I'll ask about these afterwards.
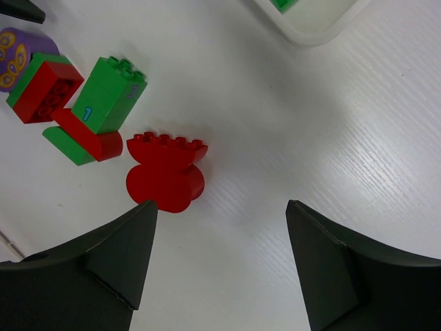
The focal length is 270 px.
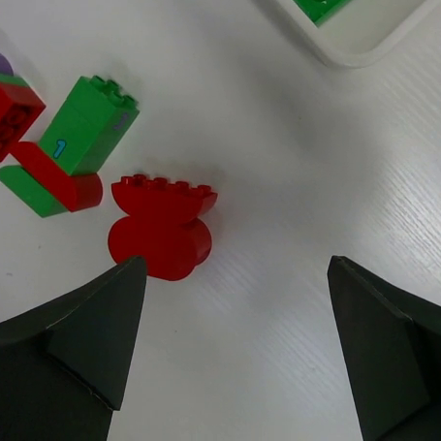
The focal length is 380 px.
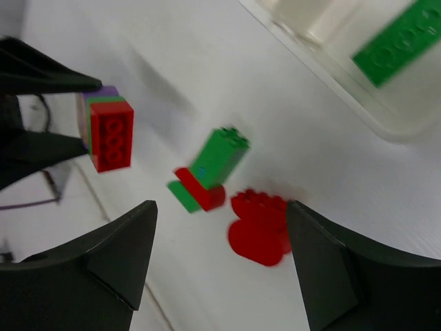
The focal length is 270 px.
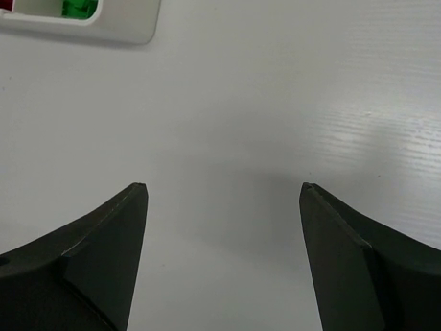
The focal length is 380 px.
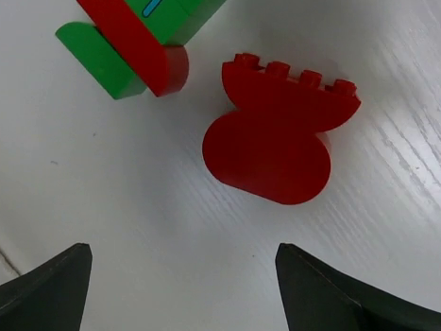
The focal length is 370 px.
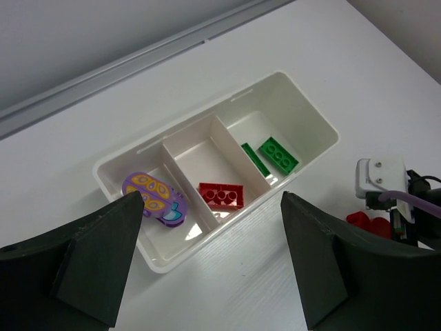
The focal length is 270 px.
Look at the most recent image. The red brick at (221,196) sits twenty-four centimetres from the gripper's fingertips.
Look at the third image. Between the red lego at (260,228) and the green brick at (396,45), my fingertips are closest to the red lego.
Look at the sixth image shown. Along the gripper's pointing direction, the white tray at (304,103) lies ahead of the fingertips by twenty-four centimetres.
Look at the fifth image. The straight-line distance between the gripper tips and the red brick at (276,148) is seven centimetres.
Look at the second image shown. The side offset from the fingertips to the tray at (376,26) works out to eight centimetres to the right.
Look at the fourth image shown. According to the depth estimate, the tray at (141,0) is thirty-three centimetres from the camera.
